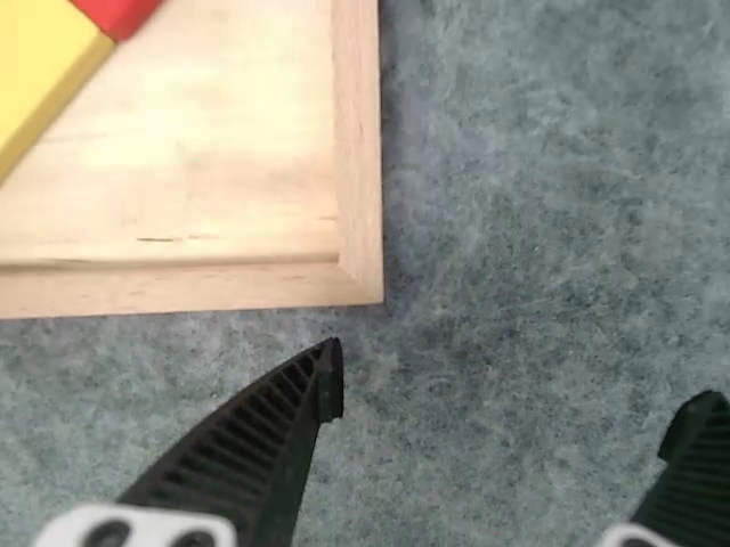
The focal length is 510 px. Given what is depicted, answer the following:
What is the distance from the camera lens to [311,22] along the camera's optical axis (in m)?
0.123

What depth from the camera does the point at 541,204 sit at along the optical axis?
0.134 m

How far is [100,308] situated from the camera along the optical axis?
121 mm

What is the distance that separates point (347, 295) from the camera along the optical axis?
12.4 centimetres

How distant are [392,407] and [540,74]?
3.69 inches

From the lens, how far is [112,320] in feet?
0.424

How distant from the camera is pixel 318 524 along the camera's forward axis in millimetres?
141

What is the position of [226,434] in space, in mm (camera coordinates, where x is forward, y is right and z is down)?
(87, -25, 27)

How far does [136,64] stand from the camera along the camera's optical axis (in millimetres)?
121

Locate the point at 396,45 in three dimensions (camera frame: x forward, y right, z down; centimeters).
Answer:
(12.6, 0.5, -5.6)

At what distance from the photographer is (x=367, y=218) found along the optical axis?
0.124m

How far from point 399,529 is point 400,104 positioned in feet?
0.375

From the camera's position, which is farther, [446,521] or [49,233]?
[446,521]

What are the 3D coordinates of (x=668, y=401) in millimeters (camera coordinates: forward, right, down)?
(146, 83, 36)

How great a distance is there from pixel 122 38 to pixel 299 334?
0.081 meters

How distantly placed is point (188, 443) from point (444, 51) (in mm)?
104

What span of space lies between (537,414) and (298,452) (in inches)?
3.02

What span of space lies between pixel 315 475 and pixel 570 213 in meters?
0.097

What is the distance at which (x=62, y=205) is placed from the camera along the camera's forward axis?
0.406ft
